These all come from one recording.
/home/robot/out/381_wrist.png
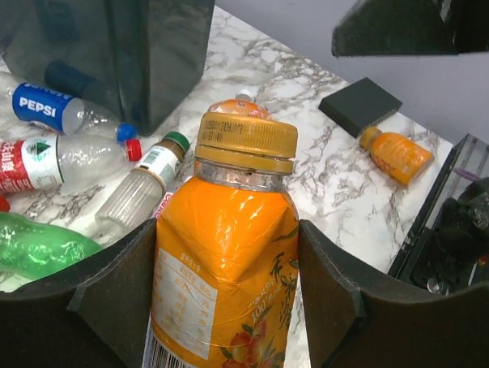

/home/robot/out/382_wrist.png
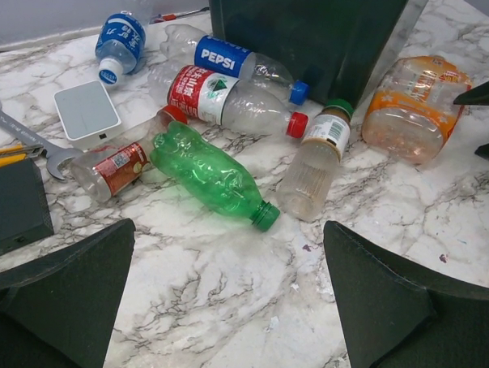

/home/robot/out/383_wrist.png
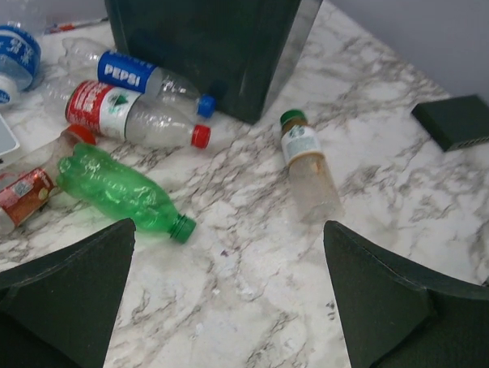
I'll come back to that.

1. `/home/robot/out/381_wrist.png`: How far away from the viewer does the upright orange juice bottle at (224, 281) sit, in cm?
10.1 centimeters
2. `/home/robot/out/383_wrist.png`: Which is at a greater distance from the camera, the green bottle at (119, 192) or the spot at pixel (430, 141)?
the spot at pixel (430, 141)
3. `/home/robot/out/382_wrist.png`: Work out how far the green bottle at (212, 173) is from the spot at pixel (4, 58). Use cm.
44.8 centimeters
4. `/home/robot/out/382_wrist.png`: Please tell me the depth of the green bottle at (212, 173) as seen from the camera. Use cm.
33.7 centimeters
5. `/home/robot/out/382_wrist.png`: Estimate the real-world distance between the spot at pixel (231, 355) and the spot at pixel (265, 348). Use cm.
3.2 centimeters
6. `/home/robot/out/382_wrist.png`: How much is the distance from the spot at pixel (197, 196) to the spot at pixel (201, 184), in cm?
2.0 centimeters
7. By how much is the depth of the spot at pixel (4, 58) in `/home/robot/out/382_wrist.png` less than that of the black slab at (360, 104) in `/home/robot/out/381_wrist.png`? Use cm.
11.6 centimeters
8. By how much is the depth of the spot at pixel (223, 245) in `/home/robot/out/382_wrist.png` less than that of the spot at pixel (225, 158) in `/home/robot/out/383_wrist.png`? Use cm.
10.7 centimeters
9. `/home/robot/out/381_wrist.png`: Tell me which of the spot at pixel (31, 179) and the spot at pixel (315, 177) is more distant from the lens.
the spot at pixel (315, 177)
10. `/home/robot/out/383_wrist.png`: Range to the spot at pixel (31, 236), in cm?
34.7 centimeters
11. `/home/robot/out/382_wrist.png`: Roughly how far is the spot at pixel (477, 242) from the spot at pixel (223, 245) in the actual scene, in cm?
29.3 centimeters
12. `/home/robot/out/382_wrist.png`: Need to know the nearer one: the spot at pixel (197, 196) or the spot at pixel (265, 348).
the spot at pixel (265, 348)
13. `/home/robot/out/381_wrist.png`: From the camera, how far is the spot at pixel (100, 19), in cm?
35.0 centimeters
